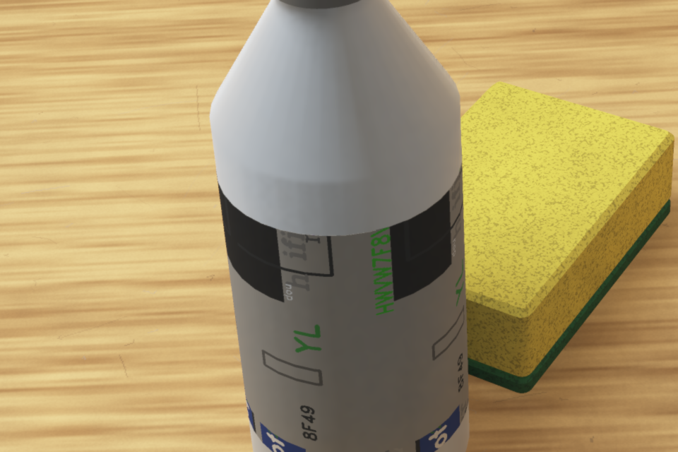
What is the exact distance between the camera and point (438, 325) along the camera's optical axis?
510mm

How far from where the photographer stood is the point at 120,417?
1.893 ft

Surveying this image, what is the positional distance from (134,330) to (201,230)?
0.177 ft

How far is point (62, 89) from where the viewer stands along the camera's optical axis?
2.370ft

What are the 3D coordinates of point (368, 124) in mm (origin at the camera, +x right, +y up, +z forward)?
(7, 25, 465)

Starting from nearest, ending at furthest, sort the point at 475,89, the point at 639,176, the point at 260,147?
the point at 260,147 < the point at 639,176 < the point at 475,89

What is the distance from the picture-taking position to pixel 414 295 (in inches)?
19.52

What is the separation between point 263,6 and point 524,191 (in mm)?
202

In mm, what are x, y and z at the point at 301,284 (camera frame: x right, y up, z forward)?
(-10, -15, 489)

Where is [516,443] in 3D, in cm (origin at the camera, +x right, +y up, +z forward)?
(5.3, -6.5, 55.8)

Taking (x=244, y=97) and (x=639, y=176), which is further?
(x=639, y=176)

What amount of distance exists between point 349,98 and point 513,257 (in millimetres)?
128

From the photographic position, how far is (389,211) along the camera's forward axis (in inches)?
18.69

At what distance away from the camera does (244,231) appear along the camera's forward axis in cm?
49.0

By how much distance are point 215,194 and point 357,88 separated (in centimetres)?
20.7

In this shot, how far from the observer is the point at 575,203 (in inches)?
23.30

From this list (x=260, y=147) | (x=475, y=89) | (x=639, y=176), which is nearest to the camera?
(x=260, y=147)

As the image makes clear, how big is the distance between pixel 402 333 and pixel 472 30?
0.260m

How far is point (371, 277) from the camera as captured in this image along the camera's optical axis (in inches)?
19.13

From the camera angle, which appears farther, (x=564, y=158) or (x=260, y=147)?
(x=564, y=158)

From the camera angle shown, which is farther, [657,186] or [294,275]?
[657,186]

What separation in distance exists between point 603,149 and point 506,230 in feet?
0.173

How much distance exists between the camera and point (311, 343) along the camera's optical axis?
0.501 metres
